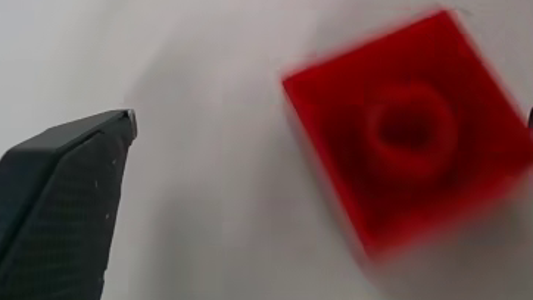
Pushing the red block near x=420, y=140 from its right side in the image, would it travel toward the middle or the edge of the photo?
the middle

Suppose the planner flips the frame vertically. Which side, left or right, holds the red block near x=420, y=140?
right

